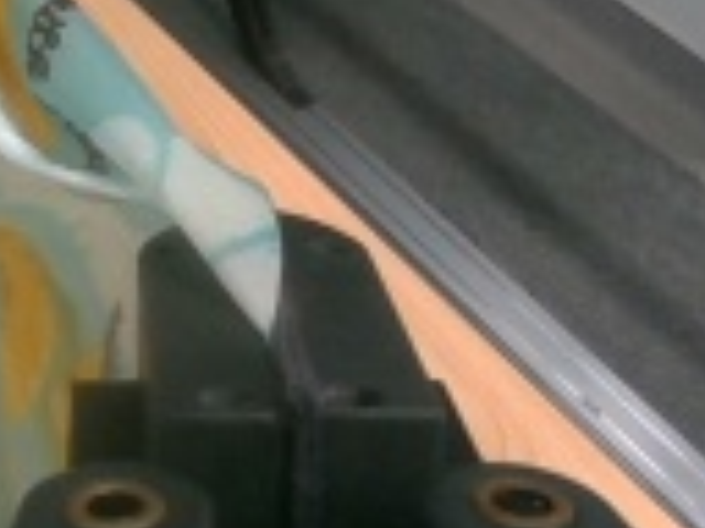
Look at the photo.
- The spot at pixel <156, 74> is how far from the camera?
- ~0.655 metres
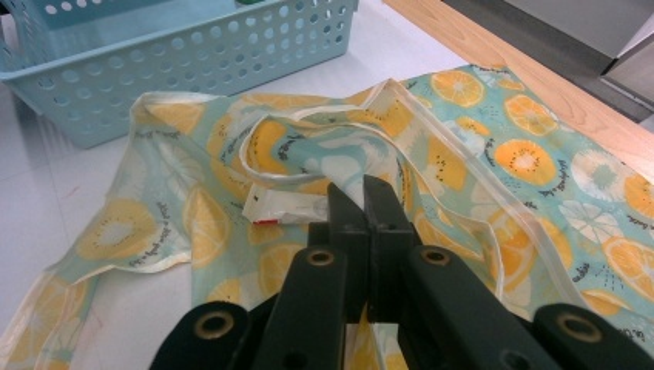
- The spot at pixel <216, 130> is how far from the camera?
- ~0.180 metres
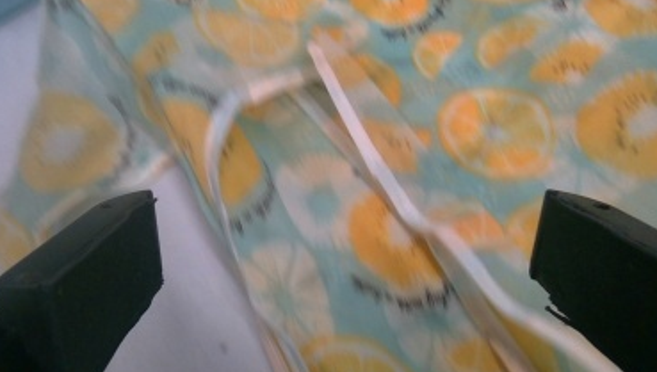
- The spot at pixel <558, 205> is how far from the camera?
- ~0.086 metres
